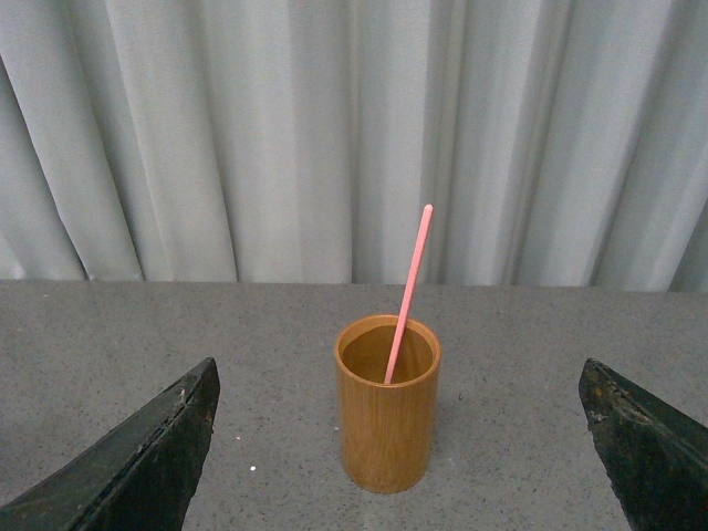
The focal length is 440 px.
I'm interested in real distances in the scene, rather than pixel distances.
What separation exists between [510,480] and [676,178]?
46.6 cm

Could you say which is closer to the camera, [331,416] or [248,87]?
[331,416]

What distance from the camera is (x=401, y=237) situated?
628 mm

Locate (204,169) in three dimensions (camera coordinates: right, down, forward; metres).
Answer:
(-0.194, -0.131, 0.567)

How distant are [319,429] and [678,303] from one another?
53.4 cm

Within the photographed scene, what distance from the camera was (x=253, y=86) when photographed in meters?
0.526

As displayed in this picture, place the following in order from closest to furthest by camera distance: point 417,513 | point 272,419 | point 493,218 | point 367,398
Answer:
point 367,398 < point 417,513 < point 272,419 < point 493,218

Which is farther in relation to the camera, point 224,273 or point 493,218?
point 224,273

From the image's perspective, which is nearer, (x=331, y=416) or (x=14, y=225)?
(x=331, y=416)

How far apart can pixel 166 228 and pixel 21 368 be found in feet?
0.778

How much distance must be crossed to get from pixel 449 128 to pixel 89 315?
0.540 meters

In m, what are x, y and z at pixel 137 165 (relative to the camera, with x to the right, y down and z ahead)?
(-0.289, -0.141, 0.584)

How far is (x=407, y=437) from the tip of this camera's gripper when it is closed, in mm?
261

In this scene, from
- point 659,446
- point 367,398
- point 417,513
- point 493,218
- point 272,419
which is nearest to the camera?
point 659,446

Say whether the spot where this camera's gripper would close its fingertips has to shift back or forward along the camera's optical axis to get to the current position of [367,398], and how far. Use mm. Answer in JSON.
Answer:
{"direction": "forward", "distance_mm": 216}

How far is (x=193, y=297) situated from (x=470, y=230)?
0.409 m

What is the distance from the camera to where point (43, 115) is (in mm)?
517

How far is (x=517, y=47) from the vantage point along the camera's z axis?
502 millimetres

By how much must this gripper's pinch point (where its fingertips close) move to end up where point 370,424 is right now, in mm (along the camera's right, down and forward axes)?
(4, 92, 229)

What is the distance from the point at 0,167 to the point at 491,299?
68.0cm

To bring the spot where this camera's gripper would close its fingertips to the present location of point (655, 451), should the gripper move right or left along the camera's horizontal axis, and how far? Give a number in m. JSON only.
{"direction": "right", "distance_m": 0.046}

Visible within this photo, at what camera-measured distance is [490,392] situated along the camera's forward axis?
469 millimetres

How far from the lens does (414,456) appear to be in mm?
354

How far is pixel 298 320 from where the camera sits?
1.892 feet

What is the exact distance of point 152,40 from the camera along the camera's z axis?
0.479 meters

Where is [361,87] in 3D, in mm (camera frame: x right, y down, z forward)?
(8, -229, 549)

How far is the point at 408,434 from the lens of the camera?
1.101 ft
